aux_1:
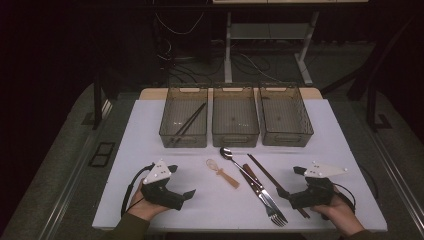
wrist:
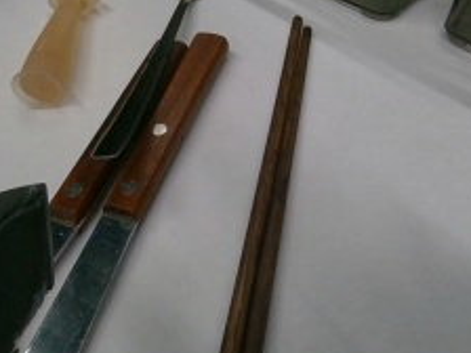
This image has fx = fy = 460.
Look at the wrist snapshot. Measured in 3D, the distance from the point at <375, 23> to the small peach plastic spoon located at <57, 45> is 0.148 meters.
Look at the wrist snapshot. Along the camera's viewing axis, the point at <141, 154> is 0.164 meters out.
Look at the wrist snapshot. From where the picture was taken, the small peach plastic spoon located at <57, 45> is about 0.201 meters away.
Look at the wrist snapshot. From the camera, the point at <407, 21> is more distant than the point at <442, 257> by 0.074 meters.
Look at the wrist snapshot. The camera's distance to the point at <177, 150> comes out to 0.176 meters.
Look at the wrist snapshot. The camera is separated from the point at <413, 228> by 0.150 meters.
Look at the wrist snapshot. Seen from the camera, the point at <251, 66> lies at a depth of 0.204 meters.
